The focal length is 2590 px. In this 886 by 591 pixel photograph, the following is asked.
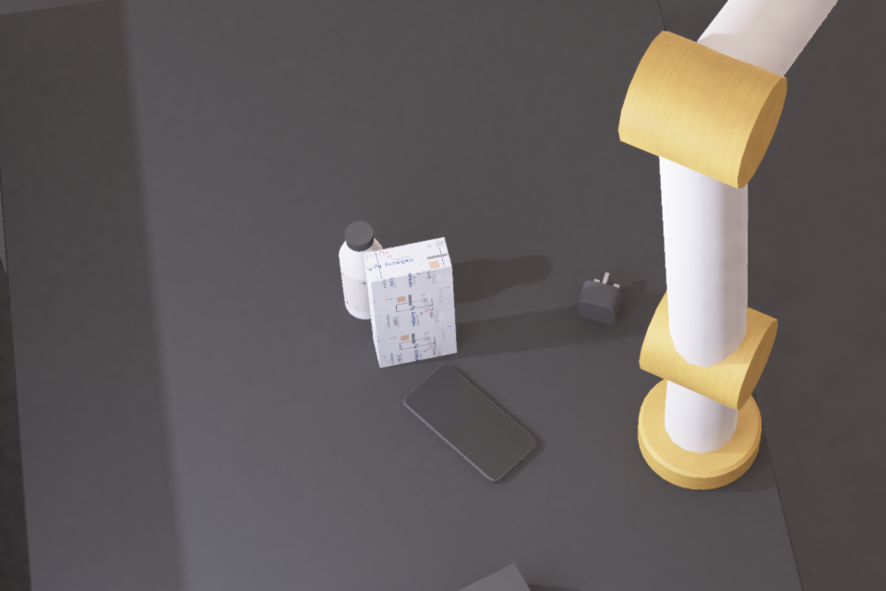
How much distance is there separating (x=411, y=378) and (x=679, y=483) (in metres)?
0.311

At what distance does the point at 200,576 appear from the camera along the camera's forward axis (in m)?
2.658

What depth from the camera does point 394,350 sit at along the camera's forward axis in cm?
275.3

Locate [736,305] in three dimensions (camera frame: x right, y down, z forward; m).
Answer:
(0.271, 0.009, 2.399)

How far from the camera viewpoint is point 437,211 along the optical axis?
2880 millimetres

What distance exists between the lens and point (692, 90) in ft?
6.751

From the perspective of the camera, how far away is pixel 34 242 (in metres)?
2.876

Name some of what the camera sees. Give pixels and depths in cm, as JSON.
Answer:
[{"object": "box", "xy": [412, 302], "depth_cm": 267.8}, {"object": "plug", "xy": [600, 300], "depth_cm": 277.2}]

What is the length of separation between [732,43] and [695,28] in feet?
6.171

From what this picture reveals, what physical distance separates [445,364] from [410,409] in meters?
0.066

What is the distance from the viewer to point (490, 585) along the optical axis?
2.590 m

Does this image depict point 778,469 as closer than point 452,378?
No

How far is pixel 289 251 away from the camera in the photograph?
2.859 m

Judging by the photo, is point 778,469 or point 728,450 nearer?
point 728,450

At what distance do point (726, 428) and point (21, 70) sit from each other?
3.088ft

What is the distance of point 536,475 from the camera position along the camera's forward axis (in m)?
2.706

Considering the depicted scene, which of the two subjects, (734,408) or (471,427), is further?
(471,427)

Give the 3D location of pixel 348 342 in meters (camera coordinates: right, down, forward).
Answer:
(-0.102, 0.050, 2.797)
